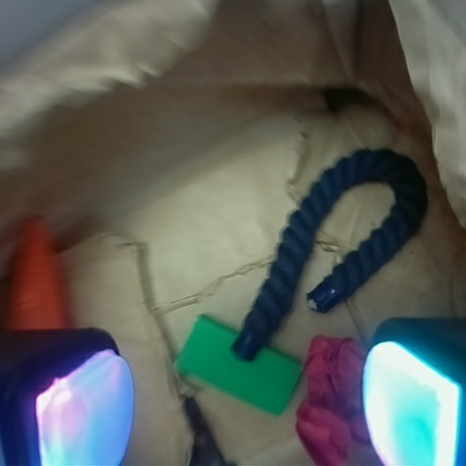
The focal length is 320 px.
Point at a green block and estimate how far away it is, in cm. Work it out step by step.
Pixel: (241, 367)
Edge pixels: (186, 340), (292, 393)
Apparent size = sqrt((292 - 186)^2 + (393 - 340)^2) = 119 px
Real size ≈ 6.2 cm
Distance = focal length * real size / apparent size = 320 * 6.2 / 119 = 16.7 cm
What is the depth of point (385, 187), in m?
0.188
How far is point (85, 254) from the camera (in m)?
0.191
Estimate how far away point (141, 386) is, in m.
0.182
